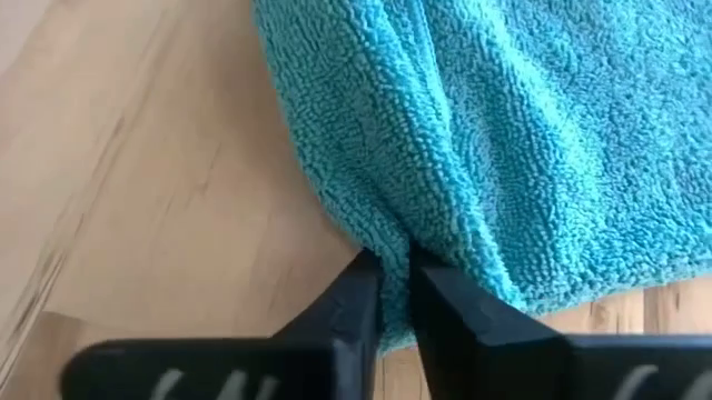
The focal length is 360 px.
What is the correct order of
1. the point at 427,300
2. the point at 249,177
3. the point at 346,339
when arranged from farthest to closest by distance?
the point at 249,177 > the point at 427,300 > the point at 346,339

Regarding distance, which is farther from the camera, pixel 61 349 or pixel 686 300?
pixel 686 300

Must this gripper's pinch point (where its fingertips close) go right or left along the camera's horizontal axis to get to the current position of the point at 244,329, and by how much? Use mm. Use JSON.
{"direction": "left", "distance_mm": 40}

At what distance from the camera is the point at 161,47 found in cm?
10.9

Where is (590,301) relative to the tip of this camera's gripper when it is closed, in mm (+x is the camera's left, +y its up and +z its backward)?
(-63, -13, -4)

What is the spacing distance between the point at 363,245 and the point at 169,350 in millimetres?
71

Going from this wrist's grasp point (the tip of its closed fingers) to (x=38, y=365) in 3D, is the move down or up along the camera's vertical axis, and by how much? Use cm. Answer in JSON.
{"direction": "down", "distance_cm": 2.1}

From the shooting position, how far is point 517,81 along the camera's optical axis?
4.58 inches

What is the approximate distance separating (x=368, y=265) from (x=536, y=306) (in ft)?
0.176

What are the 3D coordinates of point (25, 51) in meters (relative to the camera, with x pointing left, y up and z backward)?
(0.094, 0.043, -0.102)

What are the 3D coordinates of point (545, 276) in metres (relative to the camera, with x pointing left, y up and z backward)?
(-0.055, -0.022, -0.105)

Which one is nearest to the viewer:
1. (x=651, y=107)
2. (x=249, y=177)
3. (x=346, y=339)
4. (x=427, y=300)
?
(x=346, y=339)

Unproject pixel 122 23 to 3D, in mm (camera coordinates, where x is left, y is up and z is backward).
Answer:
(71, 54, -108)

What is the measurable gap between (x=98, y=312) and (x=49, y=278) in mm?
15

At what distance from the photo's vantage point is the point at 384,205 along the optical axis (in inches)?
4.14

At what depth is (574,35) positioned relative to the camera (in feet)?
0.425

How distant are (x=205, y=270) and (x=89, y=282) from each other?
29mm

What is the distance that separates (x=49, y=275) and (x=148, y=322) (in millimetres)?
28

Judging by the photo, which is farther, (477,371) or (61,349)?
(61,349)

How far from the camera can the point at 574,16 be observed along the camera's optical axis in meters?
0.131

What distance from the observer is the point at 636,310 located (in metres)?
0.115

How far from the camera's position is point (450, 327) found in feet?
0.227

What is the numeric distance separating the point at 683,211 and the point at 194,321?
0.156 metres

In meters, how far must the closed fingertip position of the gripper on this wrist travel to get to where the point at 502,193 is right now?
0.041

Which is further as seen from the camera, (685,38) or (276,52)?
(685,38)

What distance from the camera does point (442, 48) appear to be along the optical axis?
118 mm

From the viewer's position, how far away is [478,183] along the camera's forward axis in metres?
0.112
